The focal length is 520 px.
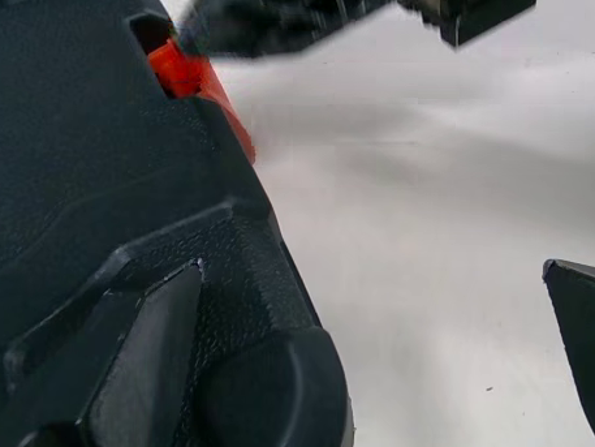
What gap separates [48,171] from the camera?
125mm

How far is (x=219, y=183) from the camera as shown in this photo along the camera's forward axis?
12.1 cm

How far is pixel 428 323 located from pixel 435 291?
0.01 meters

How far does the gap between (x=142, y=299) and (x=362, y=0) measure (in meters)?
0.09

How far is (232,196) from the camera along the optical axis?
4.69 inches

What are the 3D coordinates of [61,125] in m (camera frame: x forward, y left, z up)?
(0.133, 0.059, 0.024)

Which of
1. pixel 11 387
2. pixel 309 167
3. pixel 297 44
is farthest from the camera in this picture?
pixel 309 167

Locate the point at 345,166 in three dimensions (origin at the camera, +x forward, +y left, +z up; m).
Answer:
(0.189, -0.018, 0.021)

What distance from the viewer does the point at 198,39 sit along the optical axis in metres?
0.14

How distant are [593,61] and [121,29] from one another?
19.4 centimetres

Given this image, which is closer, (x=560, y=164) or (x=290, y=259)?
(x=290, y=259)

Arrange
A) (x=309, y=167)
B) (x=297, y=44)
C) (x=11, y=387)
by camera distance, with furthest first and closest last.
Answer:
(x=309, y=167), (x=297, y=44), (x=11, y=387)

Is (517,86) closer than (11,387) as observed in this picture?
No

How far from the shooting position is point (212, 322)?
0.10 m

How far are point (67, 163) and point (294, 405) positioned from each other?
80 millimetres

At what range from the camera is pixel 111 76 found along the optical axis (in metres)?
0.14

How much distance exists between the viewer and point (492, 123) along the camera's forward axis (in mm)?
200

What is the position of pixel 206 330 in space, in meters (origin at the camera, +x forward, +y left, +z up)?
(0.102, 0.018, -0.021)

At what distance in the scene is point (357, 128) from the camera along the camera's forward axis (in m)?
0.20

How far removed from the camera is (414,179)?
0.611ft

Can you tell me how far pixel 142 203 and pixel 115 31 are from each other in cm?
6.3

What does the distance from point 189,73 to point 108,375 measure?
0.11 meters
